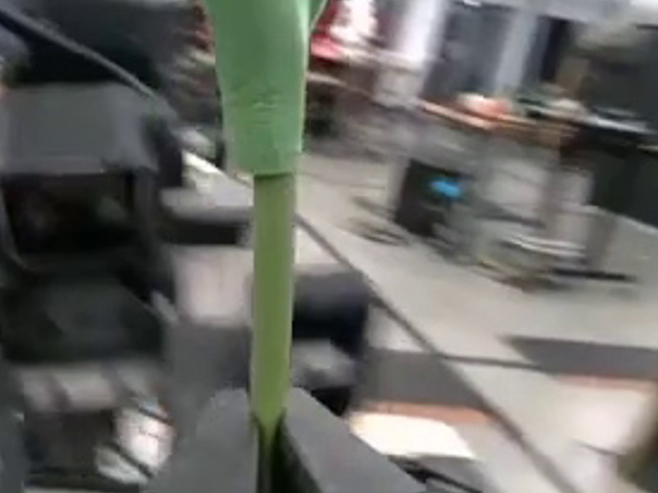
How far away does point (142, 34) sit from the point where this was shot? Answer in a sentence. The camera is separated from point (142, 34) by 280 millimeters.
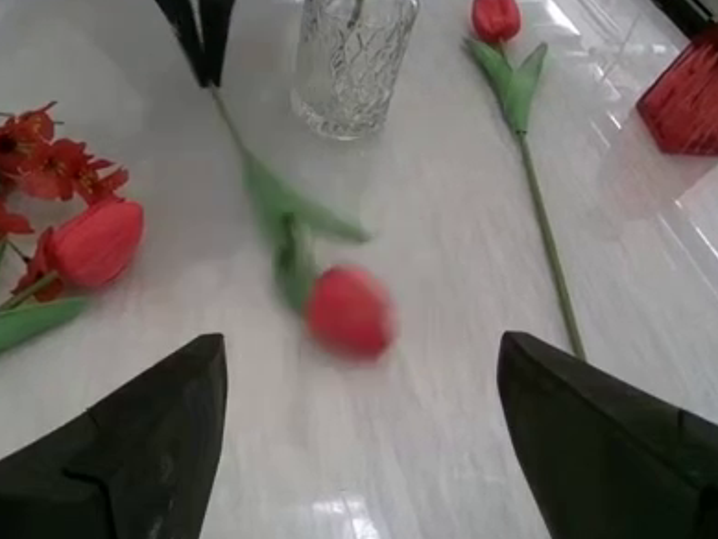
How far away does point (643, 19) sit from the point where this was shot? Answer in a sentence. The camera is separated from point (643, 19) by 533 millimeters.
